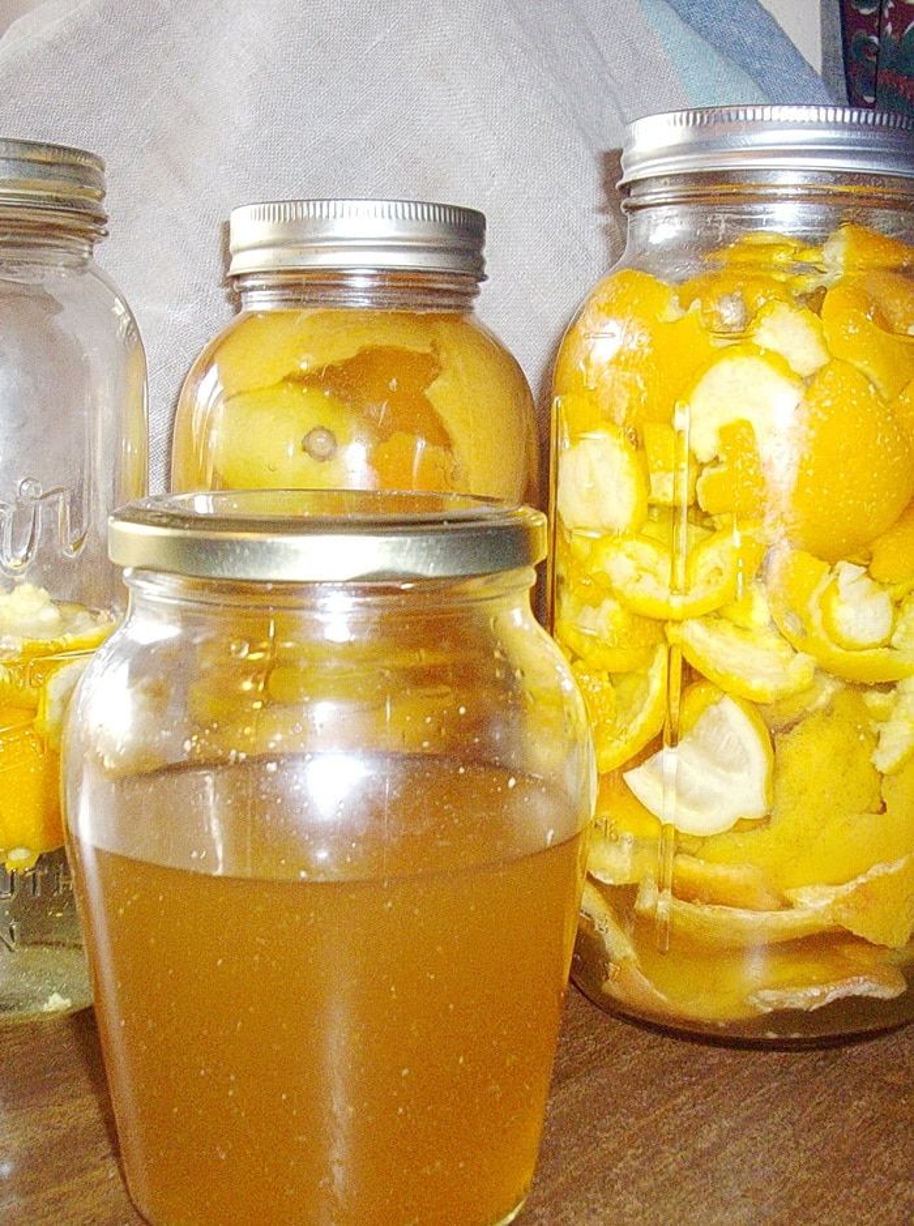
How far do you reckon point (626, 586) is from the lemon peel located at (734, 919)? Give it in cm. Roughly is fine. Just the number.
8
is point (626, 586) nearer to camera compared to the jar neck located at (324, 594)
Nope.
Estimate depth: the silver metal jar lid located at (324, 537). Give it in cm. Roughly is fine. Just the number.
45
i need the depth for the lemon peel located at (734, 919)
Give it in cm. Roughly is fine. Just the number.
56
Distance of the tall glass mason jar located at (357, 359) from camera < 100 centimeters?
Yep.
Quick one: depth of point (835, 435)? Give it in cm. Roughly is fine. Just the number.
53
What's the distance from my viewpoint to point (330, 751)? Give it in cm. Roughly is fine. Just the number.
47
